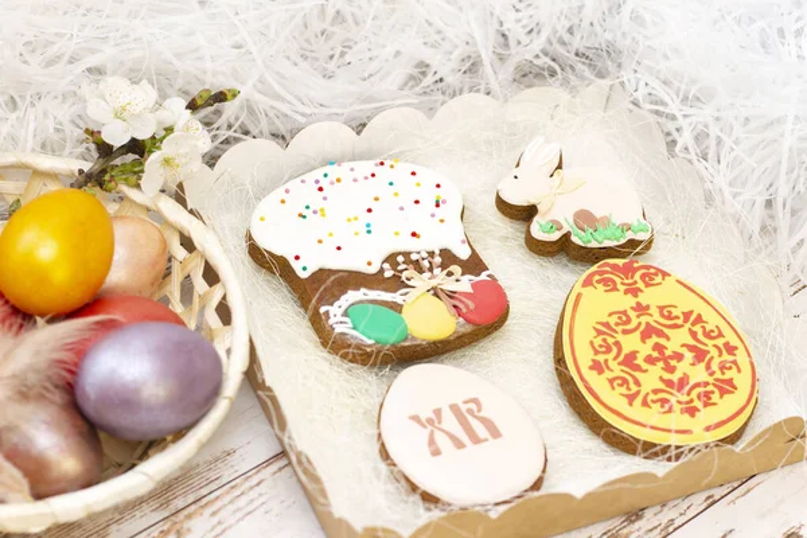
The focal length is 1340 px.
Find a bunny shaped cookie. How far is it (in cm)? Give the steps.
Position in the image: (573, 206)
Endpoints: (505, 176), (651, 242)
Span in the image = √((651 - 505)² + (242 - 176)²) = 160 px
Physical span ≈ 7.0 cm
Depth = focal length · physical span / span in the image = 1340 · 7.0 / 160 = 58.6 cm
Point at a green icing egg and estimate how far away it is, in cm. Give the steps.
Position in the image: (378, 323)
Endpoints: (347, 310), (406, 334)
Span in the image = √((406 - 347)² + (334 - 310)²) = 64 px
Physical span ≈ 2.5 cm
Depth = focal length · physical span / span in the image = 1340 · 2.5 / 64 = 52.3 cm
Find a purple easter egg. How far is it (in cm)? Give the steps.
Position in the image: (148, 381)
Endpoints: (75, 397), (221, 365)
Span in the image = √((221 - 75)² + (397 - 365)²) = 149 px
Physical span ≈ 5.1 cm
Depth = focal length · physical span / span in the image = 1340 · 5.1 / 149 = 45.9 cm
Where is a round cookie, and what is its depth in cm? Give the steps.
Position in the image: (654, 362)
Endpoints: (570, 292), (737, 437)
Span in the image = √((737 - 570)² + (437 - 292)²) = 221 px
Physical span ≈ 8.6 cm
Depth = focal length · physical span / span in the image = 1340 · 8.6 / 221 = 52.1 cm
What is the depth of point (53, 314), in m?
0.49
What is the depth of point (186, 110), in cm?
54.4
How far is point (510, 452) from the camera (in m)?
0.49
